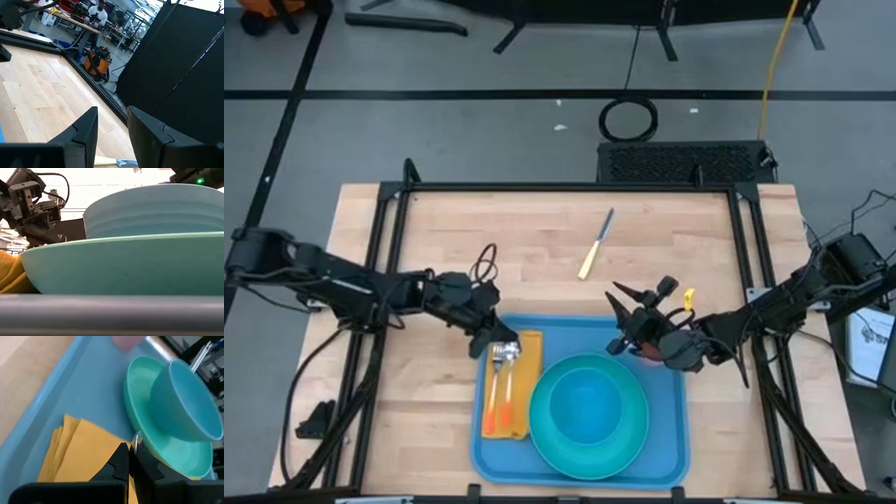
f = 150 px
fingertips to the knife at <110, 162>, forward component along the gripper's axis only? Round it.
6 inches
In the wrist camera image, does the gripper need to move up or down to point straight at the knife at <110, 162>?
down
